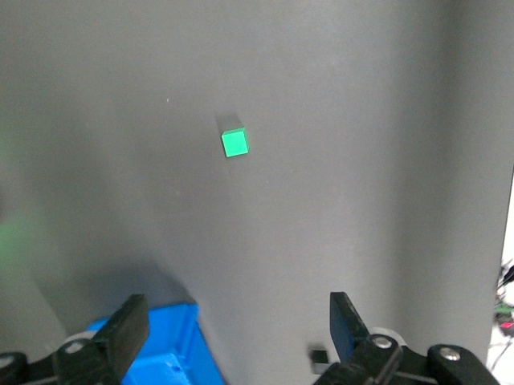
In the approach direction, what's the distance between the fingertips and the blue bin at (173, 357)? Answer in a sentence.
In the gripper's forward direction, the gap from the tips to the blue bin at (173, 357) measures 12.7 inches.

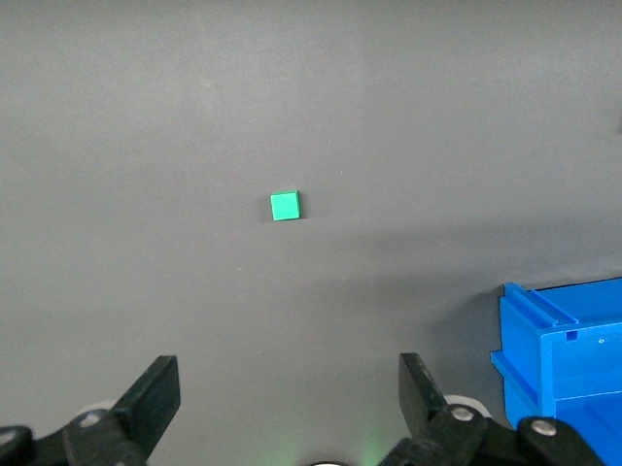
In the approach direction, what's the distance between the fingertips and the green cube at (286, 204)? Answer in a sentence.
In the gripper's forward direction, the gap from the tips to the green cube at (286, 204) measures 14.6 inches.

